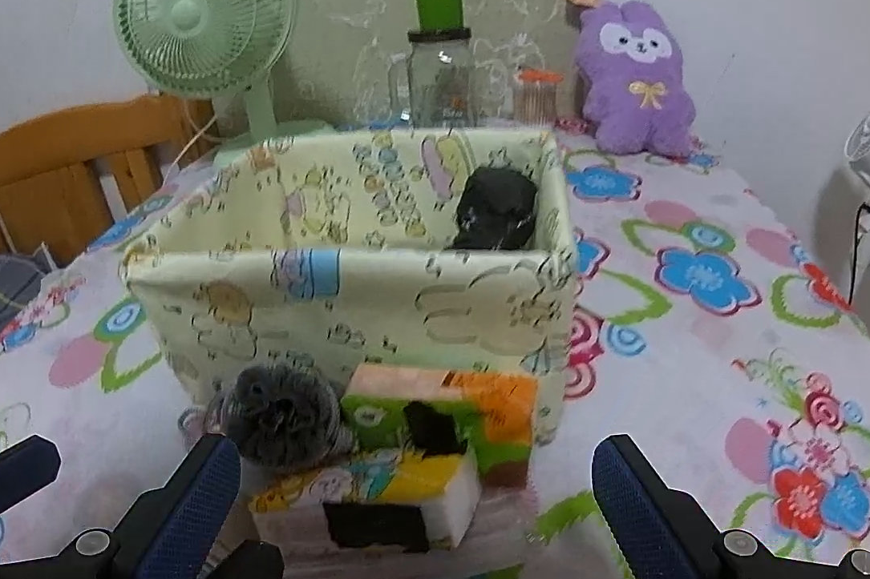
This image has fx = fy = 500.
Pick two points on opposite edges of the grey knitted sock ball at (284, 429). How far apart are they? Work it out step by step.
True size ~ 4.1 cm
Edges: (259, 364), (301, 472)
Size in pixels = sqrt((301 - 259)**2 + (472 - 364)**2) = 116 px
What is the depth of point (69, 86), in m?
0.681
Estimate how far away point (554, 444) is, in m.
0.215
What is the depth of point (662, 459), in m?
0.199
